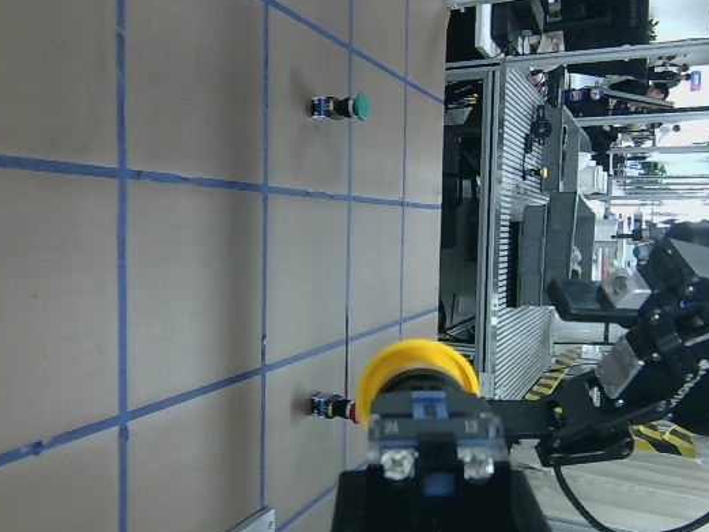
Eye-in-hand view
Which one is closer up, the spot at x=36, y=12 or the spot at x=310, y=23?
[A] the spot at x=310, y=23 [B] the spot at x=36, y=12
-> [B]
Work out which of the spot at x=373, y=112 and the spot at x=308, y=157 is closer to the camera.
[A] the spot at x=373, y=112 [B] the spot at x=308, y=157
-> [B]
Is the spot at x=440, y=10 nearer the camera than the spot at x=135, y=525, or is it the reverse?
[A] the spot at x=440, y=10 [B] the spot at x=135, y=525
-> [B]
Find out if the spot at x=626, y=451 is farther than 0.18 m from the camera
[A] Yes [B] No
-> [A]
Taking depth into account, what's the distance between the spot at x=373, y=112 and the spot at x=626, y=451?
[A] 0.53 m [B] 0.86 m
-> [B]
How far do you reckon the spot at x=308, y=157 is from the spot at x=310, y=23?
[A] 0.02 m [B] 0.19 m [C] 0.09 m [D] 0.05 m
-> [B]
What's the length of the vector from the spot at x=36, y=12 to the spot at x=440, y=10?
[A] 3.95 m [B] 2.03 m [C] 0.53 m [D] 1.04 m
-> [D]
